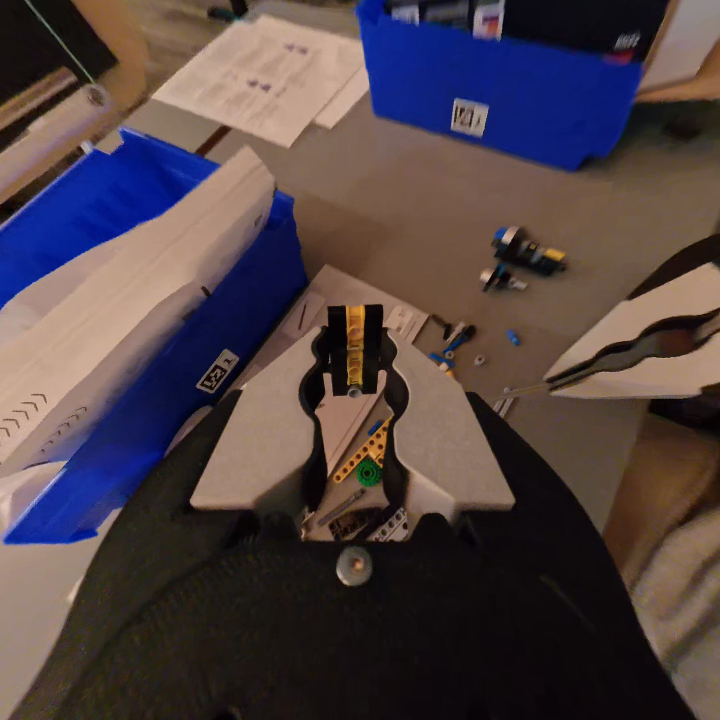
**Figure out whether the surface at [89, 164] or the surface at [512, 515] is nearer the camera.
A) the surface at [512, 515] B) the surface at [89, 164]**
A) the surface at [512, 515]

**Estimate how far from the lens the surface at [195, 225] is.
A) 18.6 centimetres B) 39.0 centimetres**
A) 18.6 centimetres

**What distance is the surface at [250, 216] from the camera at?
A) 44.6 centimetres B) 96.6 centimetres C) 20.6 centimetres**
C) 20.6 centimetres

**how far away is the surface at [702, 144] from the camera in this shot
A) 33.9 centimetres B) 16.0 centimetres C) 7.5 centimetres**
A) 33.9 centimetres

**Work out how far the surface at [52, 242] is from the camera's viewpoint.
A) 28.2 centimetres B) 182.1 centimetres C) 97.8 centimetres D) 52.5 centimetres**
A) 28.2 centimetres

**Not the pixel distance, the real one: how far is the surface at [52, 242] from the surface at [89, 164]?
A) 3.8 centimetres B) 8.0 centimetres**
B) 8.0 centimetres

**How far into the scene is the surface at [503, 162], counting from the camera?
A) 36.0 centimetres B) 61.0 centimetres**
A) 36.0 centimetres

